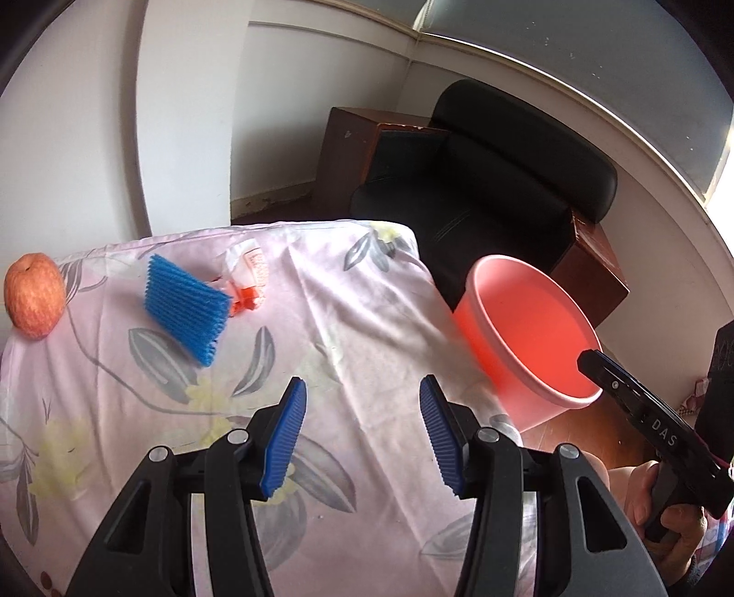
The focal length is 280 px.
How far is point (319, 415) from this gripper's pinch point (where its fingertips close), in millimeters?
81

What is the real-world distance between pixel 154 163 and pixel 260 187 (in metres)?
0.621

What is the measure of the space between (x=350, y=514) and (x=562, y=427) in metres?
1.020

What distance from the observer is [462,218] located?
2.455 ft

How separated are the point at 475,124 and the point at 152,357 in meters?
1.185

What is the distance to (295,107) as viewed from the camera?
891 mm

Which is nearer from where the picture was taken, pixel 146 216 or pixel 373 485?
pixel 373 485

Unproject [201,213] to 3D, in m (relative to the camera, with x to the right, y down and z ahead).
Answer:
(-0.490, -0.295, 0.714)

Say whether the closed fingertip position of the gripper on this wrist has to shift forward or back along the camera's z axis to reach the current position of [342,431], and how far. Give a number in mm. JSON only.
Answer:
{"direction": "forward", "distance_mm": 59}

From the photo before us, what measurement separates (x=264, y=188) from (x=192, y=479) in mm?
1256

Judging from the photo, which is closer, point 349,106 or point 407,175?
point 407,175

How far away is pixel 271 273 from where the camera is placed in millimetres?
265

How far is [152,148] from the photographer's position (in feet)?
1.499

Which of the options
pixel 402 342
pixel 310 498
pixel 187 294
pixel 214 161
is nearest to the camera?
pixel 310 498

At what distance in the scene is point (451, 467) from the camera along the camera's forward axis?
75 mm

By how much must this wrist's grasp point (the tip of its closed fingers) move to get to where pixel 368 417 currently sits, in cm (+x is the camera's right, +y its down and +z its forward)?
(0.4, 4.4, 7.1)

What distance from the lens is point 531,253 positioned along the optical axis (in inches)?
30.13

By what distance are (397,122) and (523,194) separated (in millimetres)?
509

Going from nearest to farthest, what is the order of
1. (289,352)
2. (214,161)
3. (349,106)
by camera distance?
(289,352) < (214,161) < (349,106)

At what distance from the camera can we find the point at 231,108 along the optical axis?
1.774 feet

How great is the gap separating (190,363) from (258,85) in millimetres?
1013

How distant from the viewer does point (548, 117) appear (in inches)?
28.90

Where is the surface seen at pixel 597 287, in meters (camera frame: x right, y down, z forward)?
(0.500, -0.052, 0.453)

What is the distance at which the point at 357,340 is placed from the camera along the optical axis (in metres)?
0.245

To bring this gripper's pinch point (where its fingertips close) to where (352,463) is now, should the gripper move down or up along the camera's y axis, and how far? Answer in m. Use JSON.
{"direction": "down", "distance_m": 0.070}

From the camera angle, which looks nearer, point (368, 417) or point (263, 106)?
point (368, 417)

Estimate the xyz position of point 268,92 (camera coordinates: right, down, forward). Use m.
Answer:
(-0.348, -0.800, 0.759)
